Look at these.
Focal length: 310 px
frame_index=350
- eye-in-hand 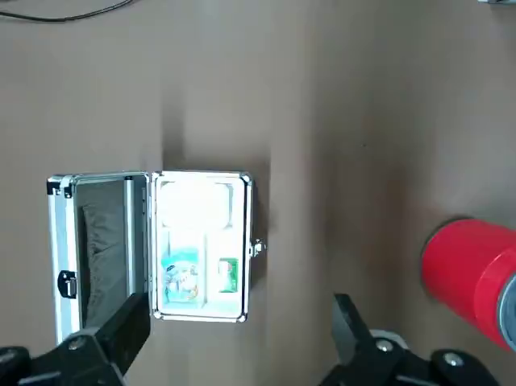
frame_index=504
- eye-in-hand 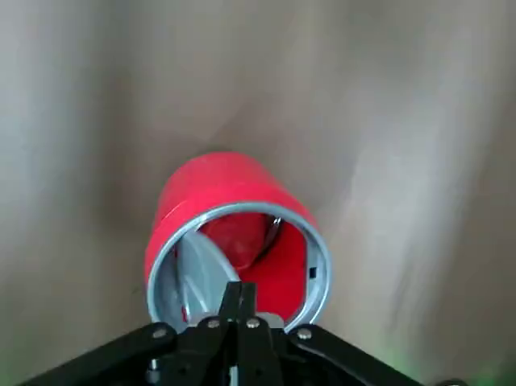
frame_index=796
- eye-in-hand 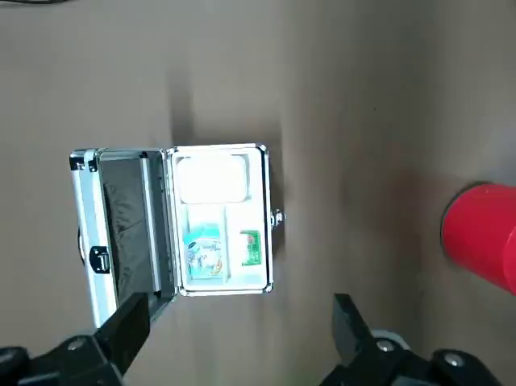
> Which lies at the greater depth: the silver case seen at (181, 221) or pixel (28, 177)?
pixel (28, 177)
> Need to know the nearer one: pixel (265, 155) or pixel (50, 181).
pixel (265, 155)
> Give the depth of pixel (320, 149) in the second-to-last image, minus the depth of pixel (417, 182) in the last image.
-15.0 cm
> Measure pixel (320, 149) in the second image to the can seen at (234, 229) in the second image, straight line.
17.8 cm
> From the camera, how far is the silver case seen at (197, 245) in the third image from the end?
54.1 cm
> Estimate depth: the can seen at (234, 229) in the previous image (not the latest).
42.9 cm
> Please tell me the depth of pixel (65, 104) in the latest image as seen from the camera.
59.9 cm
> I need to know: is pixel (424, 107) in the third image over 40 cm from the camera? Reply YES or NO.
YES
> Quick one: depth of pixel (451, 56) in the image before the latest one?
47.2 cm
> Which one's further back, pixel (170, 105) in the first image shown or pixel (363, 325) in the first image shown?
pixel (170, 105) in the first image shown
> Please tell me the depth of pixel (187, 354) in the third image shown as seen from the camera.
67.7 cm
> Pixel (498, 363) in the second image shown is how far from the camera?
70.3 cm
